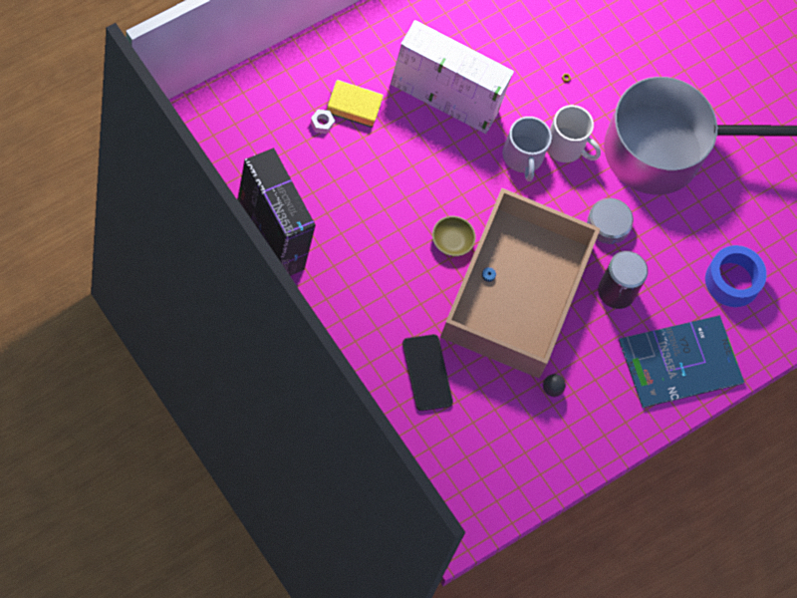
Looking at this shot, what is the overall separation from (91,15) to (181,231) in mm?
1279

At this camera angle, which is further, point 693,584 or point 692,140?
point 693,584

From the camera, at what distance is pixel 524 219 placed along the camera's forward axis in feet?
15.541

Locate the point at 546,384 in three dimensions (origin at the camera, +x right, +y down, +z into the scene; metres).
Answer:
(0.272, 0.157, 4.575)

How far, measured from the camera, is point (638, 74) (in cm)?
490.3

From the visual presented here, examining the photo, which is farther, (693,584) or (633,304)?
(693,584)

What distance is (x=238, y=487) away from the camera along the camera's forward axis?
5.151m

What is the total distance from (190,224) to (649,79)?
940 millimetres

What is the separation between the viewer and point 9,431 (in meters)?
5.285

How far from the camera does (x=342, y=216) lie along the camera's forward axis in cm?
469.2

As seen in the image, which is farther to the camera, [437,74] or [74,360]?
[74,360]

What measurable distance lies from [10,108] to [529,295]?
1503mm

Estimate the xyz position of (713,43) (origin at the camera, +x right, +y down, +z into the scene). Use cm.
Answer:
(62.8, -50.9, 495.6)

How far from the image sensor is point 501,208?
186.34 inches

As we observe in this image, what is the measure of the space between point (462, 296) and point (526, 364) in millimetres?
186

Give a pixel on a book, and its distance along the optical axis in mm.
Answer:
[680,361], 4658 mm

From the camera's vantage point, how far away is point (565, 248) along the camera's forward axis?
472.6 centimetres

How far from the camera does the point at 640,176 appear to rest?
474.8cm
